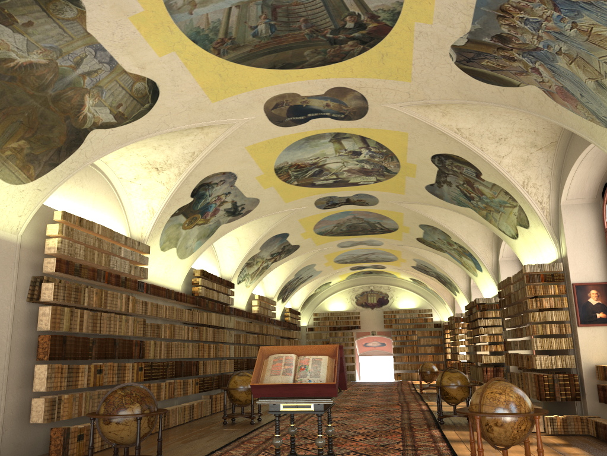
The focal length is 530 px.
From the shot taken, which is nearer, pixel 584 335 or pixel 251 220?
pixel 584 335

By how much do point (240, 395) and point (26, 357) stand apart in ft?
19.9

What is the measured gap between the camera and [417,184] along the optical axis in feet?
55.1

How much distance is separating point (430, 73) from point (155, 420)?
800 cm

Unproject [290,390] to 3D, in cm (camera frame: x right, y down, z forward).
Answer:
(-19, 218, 757)

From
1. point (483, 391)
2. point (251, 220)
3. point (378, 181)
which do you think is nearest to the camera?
point (483, 391)

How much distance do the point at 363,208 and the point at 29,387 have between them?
1372 centimetres

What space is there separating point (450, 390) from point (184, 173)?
8.96m

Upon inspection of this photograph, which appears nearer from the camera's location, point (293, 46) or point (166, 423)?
point (293, 46)

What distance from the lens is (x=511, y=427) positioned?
7.22 metres

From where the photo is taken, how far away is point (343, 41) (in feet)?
31.8

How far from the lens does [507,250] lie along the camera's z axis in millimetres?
19948

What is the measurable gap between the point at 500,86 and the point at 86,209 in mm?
9512

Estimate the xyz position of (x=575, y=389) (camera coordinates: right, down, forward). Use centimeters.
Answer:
(609, 338, 1177)

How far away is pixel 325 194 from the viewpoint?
1893 centimetres

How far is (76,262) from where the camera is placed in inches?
453

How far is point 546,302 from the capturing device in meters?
12.3

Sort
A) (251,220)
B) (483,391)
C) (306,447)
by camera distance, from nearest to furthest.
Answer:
(483,391)
(306,447)
(251,220)

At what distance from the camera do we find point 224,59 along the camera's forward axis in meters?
10.0

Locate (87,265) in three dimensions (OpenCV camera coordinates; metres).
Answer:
(-4.66, 0.59, 11.34)

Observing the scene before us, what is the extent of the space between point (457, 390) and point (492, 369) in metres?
6.63

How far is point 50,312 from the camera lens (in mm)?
10180

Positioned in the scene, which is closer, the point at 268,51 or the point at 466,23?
the point at 466,23
